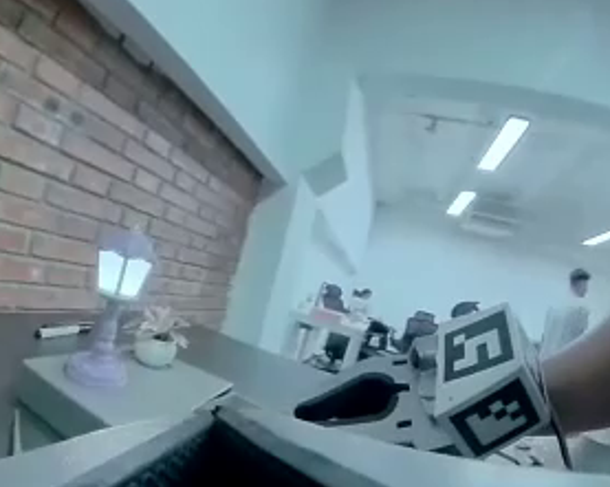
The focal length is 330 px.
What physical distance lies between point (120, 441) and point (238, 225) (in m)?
1.45

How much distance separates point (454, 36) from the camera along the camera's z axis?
5.379ft

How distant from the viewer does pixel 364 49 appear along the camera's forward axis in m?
1.72

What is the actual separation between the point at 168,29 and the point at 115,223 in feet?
1.64

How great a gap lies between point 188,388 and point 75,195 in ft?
1.71

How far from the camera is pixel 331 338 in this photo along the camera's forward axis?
367.2cm

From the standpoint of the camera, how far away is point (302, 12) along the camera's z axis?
1.41m

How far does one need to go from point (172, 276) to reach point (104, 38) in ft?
2.50

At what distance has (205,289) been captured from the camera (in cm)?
131.0

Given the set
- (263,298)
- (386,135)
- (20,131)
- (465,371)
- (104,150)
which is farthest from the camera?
(386,135)

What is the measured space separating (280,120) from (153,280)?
2.805ft

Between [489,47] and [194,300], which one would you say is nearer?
[194,300]

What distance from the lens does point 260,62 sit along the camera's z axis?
3.617 feet

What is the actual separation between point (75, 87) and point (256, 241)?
3.613ft

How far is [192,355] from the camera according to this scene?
26.69 inches

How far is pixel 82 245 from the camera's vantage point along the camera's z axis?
666 mm

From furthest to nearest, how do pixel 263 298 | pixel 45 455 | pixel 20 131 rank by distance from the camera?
pixel 263 298, pixel 20 131, pixel 45 455

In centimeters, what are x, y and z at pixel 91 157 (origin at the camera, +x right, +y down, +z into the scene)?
(-47.9, -20.6, 64.6)

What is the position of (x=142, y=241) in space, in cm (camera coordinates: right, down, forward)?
(-18.1, -0.3, 34.4)

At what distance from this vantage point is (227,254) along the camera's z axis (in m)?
1.45

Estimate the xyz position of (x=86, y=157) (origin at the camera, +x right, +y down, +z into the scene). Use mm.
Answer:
(-482, -203, 632)

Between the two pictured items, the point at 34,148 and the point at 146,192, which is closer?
the point at 34,148

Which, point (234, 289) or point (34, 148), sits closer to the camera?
point (34, 148)
